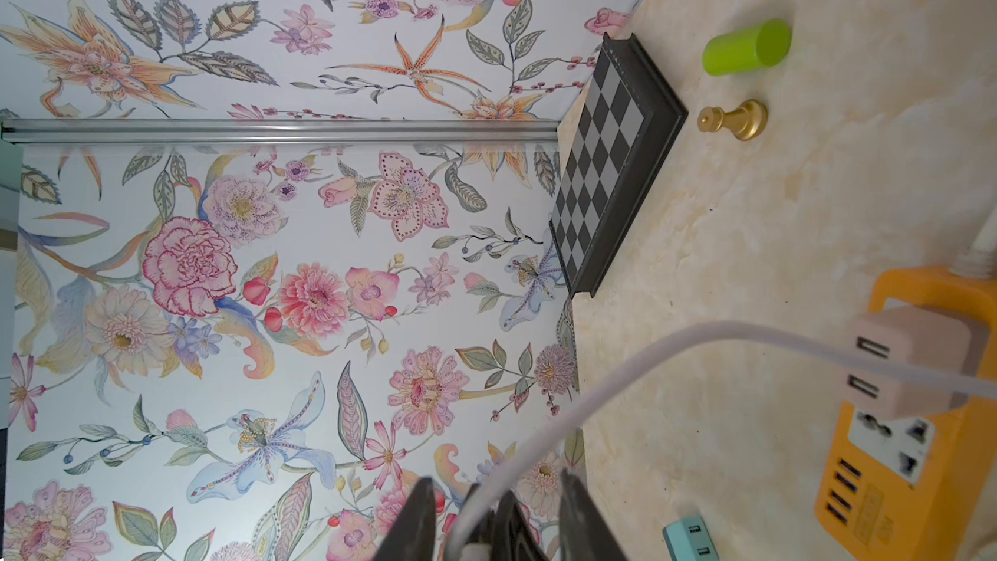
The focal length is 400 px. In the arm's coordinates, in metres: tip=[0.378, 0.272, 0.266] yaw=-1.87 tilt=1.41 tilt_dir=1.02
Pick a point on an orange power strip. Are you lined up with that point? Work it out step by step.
Orange power strip: pixel (897, 520)
Going straight down, the gripper lands: right of the picture
Error right in the picture ≈ -0.061 m
Error up in the picture ≈ -0.089 m
Picture right, in the arm's axes = (cos(yaw), sin(yaw)) = (cos(-1.87), sin(-1.87)) = (-0.295, -0.956)
Picture up, in the arm's axes = (-sin(yaw), cos(yaw)) = (0.956, -0.295)
Move = error right × picture right + error up × picture up = -0.061 × (-0.295, -0.956) + (-0.089) × (0.956, -0.295) = (-0.067, 0.085) m
New position = tip + move = (0.378, 0.272) + (-0.067, 0.085) = (0.311, 0.357) m
Length of the move = √((-0.067)² + 0.085²) = 0.108 m
Lined up (within 0.02 m)? 0.108 ≥ 0.02, so no
